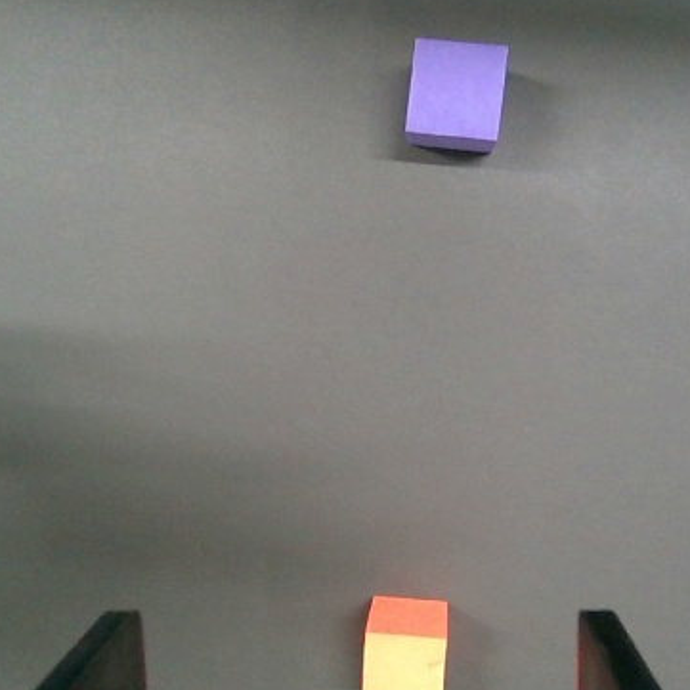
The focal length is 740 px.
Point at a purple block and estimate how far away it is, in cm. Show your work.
Location: (457, 92)
Edges: (409, 91), (502, 100)
Apparent size = sqrt((502 - 409)**2 + (100 - 91)**2) = 93 px
Physical size ~ 6.1 cm
Depth = focal length * physical size / apparent size = 740 * 6.1 / 93 = 48.5 cm
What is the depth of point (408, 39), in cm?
53.3
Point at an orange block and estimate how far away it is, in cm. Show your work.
Location: (406, 654)
Edges: (361, 652), (445, 659)
Apparent size = sqrt((445 - 361)**2 + (659 - 652)**2) = 84 px
Physical size ~ 6.2 cm
Depth = focal length * physical size / apparent size = 740 * 6.2 / 84 = 54.6 cm
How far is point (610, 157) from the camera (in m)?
0.536
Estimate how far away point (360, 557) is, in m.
0.595
